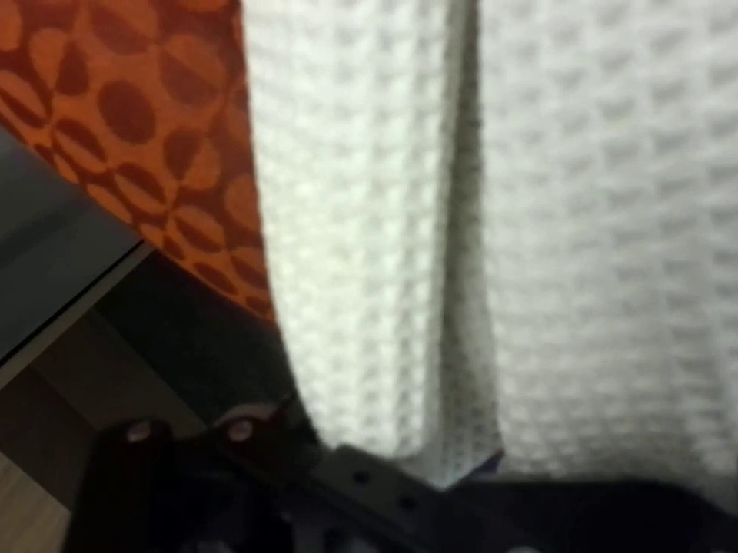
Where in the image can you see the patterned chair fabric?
(133, 115)

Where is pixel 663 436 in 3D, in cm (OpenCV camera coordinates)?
(4.9, 2.7, 9.3)

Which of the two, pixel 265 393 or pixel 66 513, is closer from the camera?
pixel 66 513

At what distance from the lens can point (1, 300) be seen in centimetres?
66.9

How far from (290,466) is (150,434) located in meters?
0.03

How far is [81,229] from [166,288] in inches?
25.82

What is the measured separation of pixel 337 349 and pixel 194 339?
1.48 m

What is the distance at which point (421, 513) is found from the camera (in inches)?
3.12

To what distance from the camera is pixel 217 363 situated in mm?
1524

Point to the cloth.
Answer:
(618, 231)

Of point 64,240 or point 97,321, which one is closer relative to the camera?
point 64,240

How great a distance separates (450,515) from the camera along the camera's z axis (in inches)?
3.04

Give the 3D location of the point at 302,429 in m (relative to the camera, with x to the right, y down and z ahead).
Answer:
(-0.013, 0.029, 0.108)

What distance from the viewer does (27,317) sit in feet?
2.30

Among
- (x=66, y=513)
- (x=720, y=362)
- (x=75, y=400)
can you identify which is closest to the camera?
(x=720, y=362)

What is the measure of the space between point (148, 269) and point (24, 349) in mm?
717

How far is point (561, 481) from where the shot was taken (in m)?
0.10

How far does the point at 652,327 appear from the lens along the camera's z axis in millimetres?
86

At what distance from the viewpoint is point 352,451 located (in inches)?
3.65
